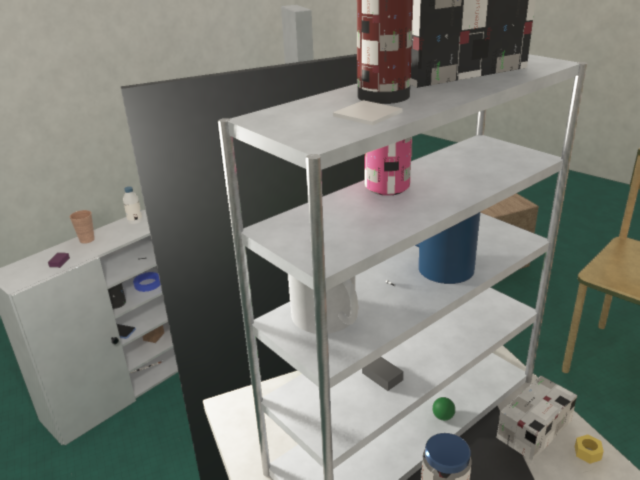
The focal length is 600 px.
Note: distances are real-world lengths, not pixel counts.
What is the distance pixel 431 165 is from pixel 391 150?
0.484 ft

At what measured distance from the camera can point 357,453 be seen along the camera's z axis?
991mm

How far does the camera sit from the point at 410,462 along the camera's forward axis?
0.972m

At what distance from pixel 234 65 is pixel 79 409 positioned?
7.683 ft

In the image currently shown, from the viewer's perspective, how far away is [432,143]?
4802mm

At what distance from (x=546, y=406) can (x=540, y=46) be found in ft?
11.848

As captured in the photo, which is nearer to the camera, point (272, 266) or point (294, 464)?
point (294, 464)

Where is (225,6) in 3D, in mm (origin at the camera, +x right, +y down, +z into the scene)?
(-563, -1391, 3596)

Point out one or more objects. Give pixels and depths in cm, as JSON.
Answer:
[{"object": "jar", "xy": [446, 458], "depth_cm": 81.9}, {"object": "nut", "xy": [587, 453], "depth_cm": 97.1}]

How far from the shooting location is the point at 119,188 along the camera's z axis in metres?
3.453

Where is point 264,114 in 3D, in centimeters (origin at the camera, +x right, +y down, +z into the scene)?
(-6.5, -14.7, 70.6)

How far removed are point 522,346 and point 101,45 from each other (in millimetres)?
2535

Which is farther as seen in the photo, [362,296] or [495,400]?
[495,400]

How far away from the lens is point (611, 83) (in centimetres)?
383.9

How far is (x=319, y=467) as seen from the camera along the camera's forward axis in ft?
3.182

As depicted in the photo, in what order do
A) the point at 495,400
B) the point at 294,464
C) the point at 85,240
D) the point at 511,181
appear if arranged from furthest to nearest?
the point at 85,240
the point at 495,400
the point at 294,464
the point at 511,181

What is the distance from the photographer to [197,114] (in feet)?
4.012

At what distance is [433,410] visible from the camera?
103.7 centimetres
